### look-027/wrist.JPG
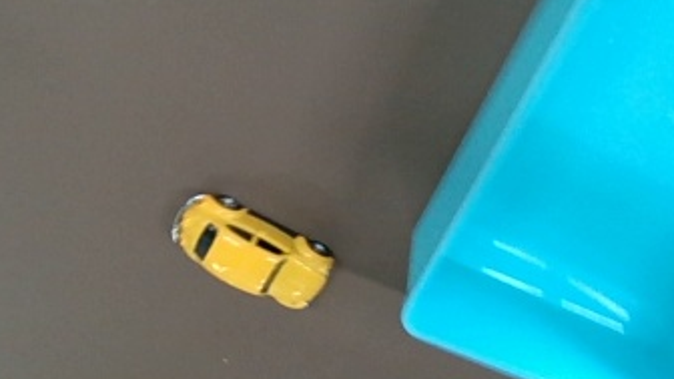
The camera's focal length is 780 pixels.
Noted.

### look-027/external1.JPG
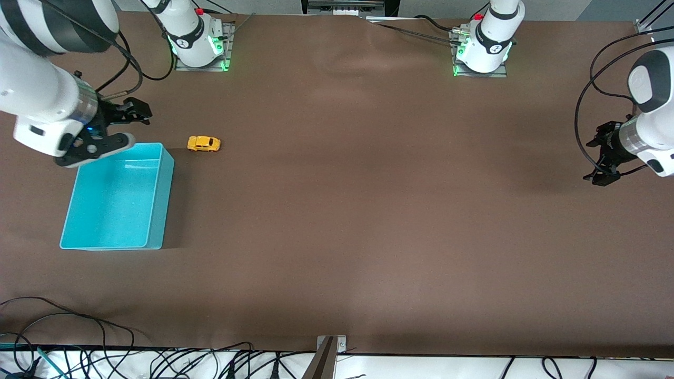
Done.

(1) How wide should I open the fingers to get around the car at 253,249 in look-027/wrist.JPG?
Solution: 0.049 m
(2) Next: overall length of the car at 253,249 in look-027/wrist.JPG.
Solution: 0.110 m
